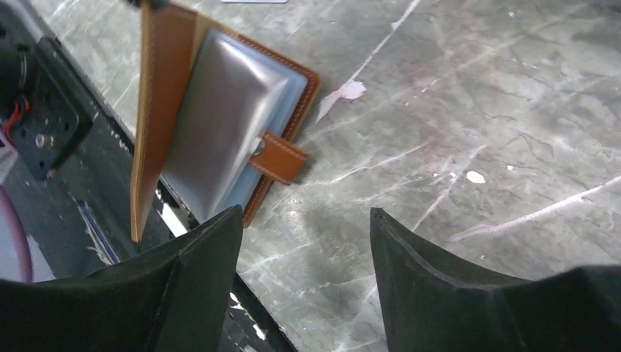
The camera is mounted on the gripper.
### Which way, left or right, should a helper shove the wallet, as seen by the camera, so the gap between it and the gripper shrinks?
Right

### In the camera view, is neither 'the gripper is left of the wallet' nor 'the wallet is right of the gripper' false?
No

